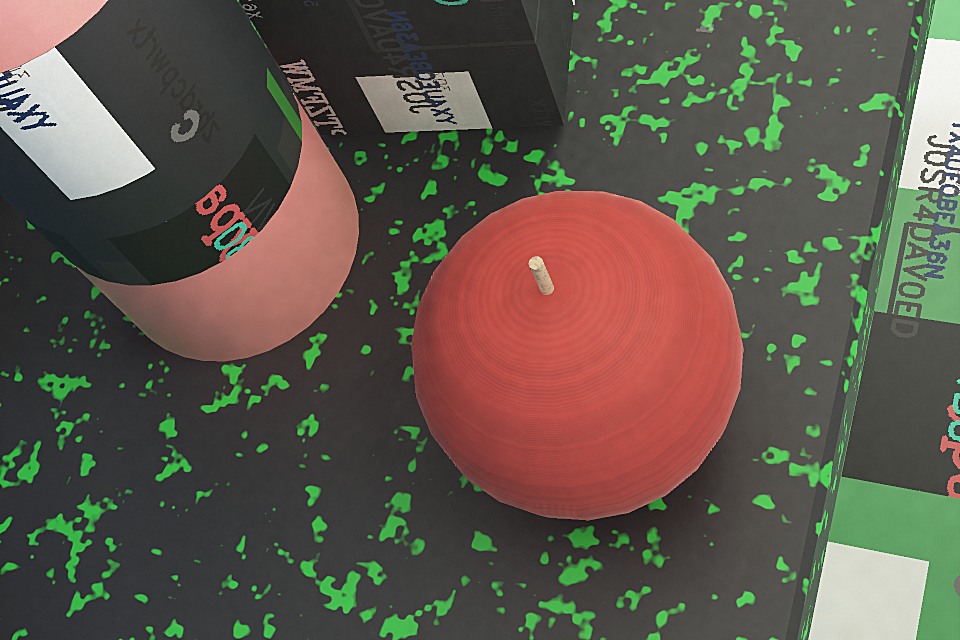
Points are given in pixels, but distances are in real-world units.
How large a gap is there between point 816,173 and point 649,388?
91mm

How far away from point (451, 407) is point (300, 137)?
7.5 centimetres

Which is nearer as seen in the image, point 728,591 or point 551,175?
point 728,591

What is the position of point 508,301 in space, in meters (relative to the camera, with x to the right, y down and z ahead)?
(0.005, -0.003, 0.274)

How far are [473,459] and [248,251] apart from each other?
70mm

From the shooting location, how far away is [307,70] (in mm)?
344

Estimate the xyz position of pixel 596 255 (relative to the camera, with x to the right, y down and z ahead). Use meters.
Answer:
(0.021, -0.012, 0.274)

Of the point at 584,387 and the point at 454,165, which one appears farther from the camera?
the point at 454,165

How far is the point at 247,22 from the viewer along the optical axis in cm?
30.0

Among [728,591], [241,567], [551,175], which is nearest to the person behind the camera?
[728,591]

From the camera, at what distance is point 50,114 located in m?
0.260

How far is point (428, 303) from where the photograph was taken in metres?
0.288

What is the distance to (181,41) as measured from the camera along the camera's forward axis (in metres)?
0.269

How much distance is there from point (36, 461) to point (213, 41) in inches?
4.79

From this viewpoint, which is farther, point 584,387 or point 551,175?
point 551,175

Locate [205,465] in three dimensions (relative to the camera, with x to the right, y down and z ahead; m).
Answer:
(-0.061, 0.032, 0.340)

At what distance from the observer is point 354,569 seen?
1.056 ft

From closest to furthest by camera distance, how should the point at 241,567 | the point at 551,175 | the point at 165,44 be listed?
1. the point at 165,44
2. the point at 241,567
3. the point at 551,175

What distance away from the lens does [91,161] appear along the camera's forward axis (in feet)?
0.897

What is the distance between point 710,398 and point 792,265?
0.062 meters

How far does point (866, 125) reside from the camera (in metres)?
0.338

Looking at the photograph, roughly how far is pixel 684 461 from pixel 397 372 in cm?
8.1

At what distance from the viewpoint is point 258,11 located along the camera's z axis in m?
0.325
